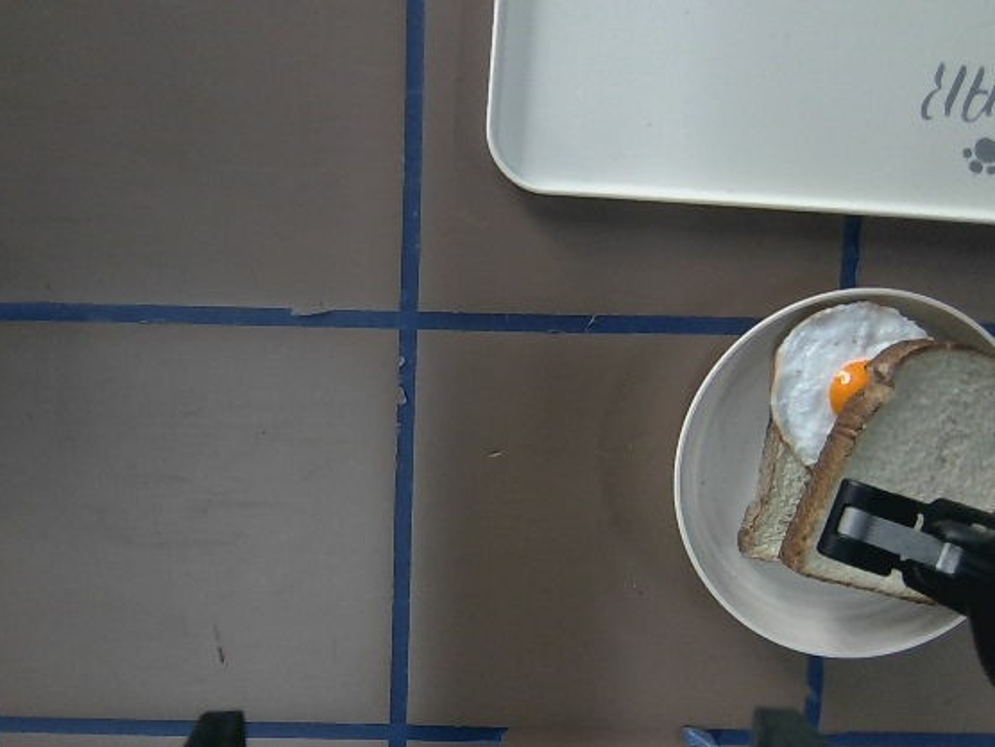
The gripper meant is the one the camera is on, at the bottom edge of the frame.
- What lateral correction lines the TCP up with the bread at pixel (913, 437)? Use inches. Tell me briefly.
- From here, 9.4 inches to the right.
- Looking down the gripper's axis, how far ahead of the tips is the bread at pixel (913, 437)? Use inches. Tell me briefly.
- Close to 10.7 inches.
